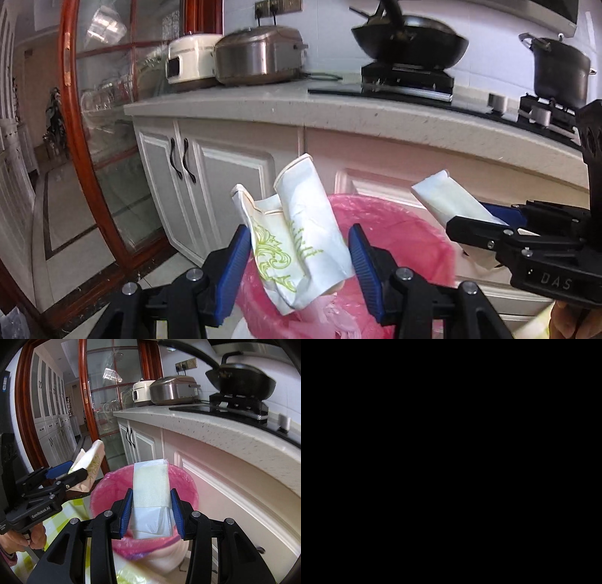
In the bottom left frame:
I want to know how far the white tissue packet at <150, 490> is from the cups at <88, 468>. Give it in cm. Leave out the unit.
10.4

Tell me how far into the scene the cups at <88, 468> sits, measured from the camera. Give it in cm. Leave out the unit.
15.7

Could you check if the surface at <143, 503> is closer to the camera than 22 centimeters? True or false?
True

